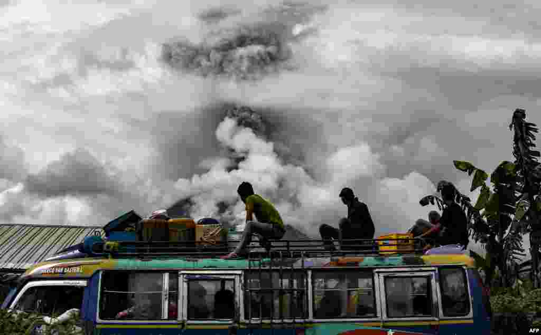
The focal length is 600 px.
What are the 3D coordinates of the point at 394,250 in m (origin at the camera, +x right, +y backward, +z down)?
(2.28, -11.00, 1.53)

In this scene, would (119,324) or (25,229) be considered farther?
(25,229)

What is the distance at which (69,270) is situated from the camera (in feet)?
36.5

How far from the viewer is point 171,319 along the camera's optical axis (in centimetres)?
1071

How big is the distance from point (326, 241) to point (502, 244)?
11631mm

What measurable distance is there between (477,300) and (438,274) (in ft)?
2.65

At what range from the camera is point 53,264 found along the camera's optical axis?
11.4 m

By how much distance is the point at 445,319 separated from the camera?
35.1ft

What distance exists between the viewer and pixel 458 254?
439 inches

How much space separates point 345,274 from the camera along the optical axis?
1092 centimetres

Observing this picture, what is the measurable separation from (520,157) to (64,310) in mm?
15607

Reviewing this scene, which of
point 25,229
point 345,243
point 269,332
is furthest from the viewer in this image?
point 25,229

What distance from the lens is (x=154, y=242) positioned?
1130 centimetres

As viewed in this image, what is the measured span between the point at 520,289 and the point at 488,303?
8430 millimetres

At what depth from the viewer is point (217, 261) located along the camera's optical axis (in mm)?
11055

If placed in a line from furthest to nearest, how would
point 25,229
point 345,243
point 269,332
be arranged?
point 25,229 → point 345,243 → point 269,332

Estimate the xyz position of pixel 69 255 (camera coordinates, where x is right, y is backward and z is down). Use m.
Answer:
(-3.99, -11.91, 1.75)

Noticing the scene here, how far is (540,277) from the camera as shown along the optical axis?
19.4m

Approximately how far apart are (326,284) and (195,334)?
251 centimetres

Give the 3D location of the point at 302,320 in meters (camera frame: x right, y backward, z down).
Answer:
(0.57, -10.69, 2.73)

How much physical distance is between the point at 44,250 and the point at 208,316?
22.3m

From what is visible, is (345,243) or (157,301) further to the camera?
(345,243)

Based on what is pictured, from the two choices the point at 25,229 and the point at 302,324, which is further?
the point at 25,229
